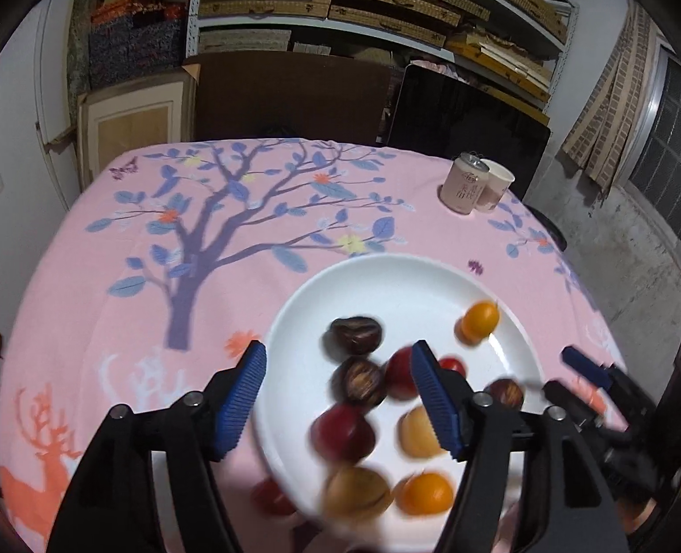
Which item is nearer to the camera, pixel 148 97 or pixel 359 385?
pixel 359 385

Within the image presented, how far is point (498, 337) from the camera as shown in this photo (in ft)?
0.802

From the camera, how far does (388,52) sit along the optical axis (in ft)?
3.047

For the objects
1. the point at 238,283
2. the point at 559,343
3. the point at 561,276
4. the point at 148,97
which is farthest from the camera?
the point at 148,97

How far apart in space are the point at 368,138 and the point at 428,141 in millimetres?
280

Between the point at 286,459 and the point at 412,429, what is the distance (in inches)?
3.35

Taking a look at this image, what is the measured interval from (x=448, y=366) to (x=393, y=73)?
1236 millimetres

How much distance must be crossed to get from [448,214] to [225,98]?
103.1cm

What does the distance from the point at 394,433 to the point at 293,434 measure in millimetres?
76

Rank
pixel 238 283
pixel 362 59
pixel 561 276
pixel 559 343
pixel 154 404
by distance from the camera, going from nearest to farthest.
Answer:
1. pixel 154 404
2. pixel 238 283
3. pixel 559 343
4. pixel 561 276
5. pixel 362 59

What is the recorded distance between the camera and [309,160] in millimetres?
422

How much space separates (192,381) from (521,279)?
42.3 centimetres

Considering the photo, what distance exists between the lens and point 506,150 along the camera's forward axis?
3.860 ft

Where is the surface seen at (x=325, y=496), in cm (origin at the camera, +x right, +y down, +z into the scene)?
(-0.9, 13.2, 12.4)

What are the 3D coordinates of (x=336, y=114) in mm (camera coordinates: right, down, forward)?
(-14, -709, 1046)

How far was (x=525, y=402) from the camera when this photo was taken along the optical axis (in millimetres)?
196

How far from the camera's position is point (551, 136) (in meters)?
1.124

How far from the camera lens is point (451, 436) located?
0.064 metres

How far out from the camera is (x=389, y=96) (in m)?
1.023

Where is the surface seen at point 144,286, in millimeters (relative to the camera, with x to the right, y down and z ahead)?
(-192, 10, 218)

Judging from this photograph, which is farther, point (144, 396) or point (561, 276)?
point (561, 276)

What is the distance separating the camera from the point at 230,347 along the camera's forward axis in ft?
0.667
